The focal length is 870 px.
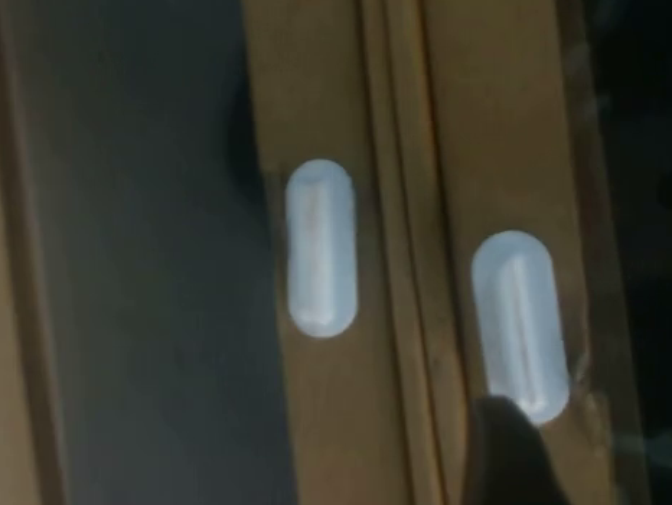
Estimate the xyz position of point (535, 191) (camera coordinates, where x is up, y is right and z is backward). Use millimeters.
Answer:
(13, 41, -182)

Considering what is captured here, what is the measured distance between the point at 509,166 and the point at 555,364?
0.137 ft

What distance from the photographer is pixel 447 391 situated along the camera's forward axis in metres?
0.186

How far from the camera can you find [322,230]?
0.193 meters

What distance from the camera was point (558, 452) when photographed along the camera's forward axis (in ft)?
0.589

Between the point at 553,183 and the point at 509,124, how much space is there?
0.015 meters

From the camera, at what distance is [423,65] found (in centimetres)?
19.0

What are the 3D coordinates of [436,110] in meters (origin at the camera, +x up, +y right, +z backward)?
(0.030, 0.021, -0.189)

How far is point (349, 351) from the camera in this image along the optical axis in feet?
0.635

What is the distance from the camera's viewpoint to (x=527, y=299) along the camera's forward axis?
0.579ft

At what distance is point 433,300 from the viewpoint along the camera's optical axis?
0.187 m

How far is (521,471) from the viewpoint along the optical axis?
0.091m

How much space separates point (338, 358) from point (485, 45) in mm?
74

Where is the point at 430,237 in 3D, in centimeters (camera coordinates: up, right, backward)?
(0.3, 2.0, -18.8)

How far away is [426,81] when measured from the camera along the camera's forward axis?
0.190 metres

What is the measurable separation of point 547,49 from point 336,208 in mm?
54
